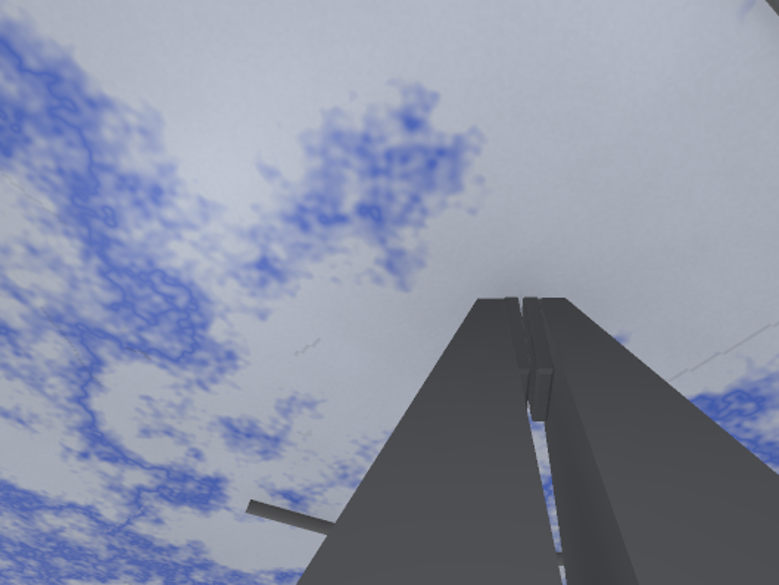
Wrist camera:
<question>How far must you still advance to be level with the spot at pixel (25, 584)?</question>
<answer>13 millimeters</answer>
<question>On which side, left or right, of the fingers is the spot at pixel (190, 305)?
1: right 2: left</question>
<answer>2</answer>
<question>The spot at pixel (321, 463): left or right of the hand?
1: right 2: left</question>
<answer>2</answer>
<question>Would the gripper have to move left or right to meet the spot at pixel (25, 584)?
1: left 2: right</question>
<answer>1</answer>
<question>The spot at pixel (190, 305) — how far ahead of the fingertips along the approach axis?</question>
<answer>5 millimeters</answer>
